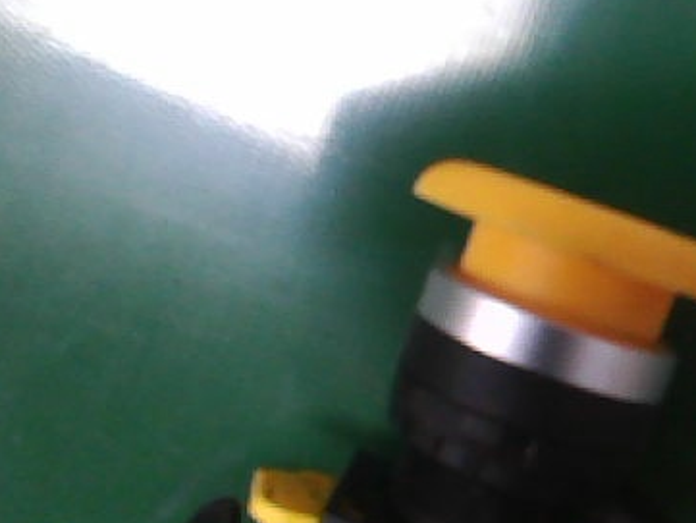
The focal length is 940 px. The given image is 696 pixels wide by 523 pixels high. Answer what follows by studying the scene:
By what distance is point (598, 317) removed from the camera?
0.094 metres

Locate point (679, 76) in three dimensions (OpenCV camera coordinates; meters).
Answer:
(0.041, -0.023, 0.115)

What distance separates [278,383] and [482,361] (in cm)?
3.8

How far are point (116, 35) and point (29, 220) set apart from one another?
26 millimetres

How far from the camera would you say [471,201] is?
9.5 cm

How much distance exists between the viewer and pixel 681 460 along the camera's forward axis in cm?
12.1

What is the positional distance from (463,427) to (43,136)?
0.065m

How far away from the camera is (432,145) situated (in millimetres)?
118

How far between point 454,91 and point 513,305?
35 millimetres

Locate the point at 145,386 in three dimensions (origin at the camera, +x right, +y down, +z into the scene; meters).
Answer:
(-0.026, 0.017, 0.126)

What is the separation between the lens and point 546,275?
9.4 centimetres

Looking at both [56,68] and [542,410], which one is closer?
[542,410]

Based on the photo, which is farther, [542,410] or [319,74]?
[319,74]

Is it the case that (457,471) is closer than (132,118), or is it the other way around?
(457,471)

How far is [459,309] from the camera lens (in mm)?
96

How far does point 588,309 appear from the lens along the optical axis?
0.094 metres

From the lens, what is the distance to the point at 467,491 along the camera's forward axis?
0.097 m

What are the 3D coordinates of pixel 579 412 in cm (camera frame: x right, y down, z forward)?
(2.3, 1.5, 9.3)

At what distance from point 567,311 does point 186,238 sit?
0.052 m

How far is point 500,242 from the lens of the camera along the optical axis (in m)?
0.098

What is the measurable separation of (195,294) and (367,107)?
0.033 metres
